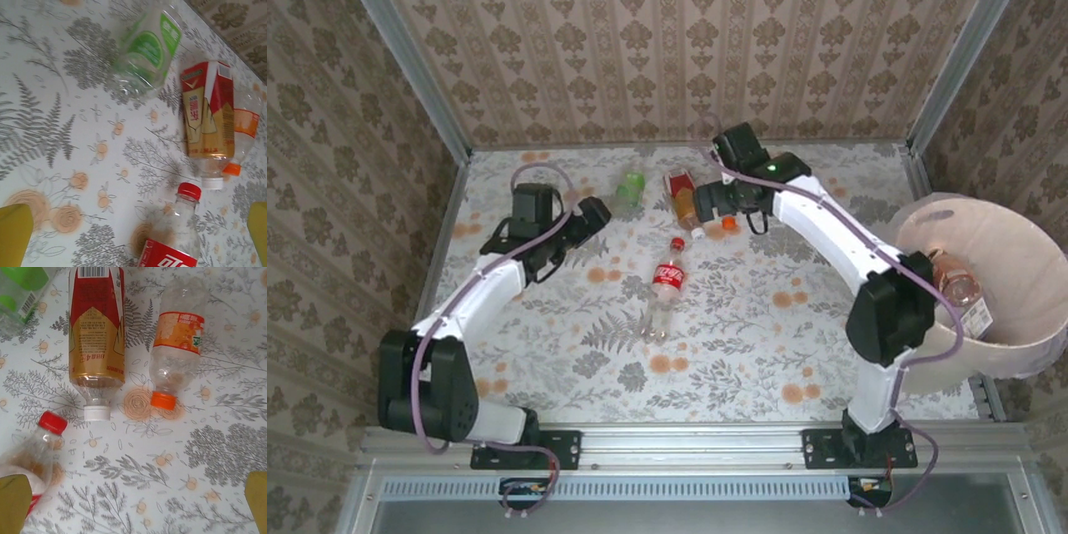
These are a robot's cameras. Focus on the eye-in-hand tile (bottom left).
In the photo, the Coca-Cola bottle @ (29,462) is found to the left of the gripper.
Along the gripper's pointing direction, the Coca-Cola bottle @ (29,462) lies ahead of the fingertips by 14.6 centimetres.
